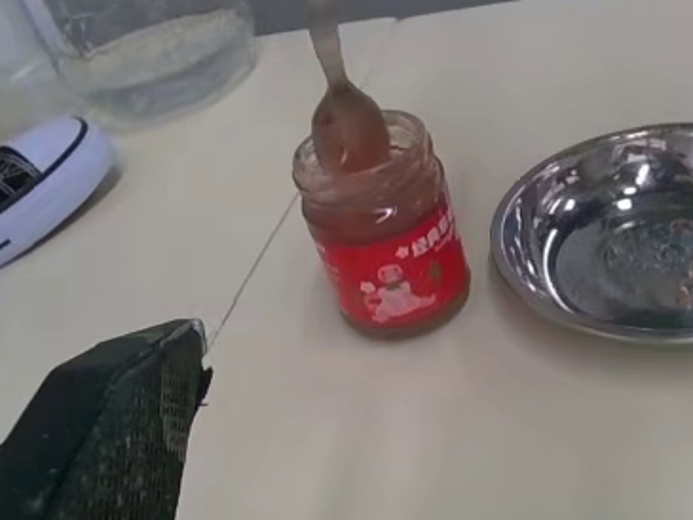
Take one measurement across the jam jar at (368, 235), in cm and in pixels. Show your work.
Real size ≈ 5.4 cm
Opposite edges: (319, 253), (448, 207)
Size in pixels = sqrt((448 - 319)^2 + (253 - 207)^2) = 137 px
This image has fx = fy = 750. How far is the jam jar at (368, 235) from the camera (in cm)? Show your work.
Distance from the camera = focal length * real size / size in pixels = 750 * 5.4 / 137 = 29.6 cm
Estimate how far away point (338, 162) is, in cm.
27.4
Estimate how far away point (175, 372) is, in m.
0.088
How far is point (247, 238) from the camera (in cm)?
41.2
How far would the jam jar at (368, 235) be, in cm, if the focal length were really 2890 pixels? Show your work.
Distance from the camera = focal length * real size / size in pixels = 2890 * 5.4 / 137 = 113.9 cm
